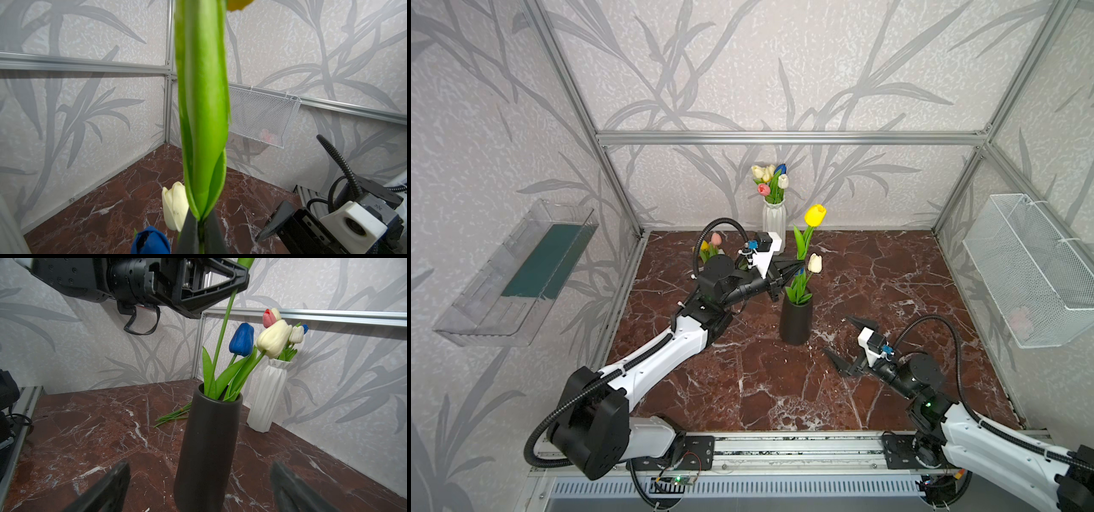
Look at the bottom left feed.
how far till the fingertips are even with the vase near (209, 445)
8.1 centimeters
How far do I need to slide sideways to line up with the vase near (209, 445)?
1.7 centimeters right
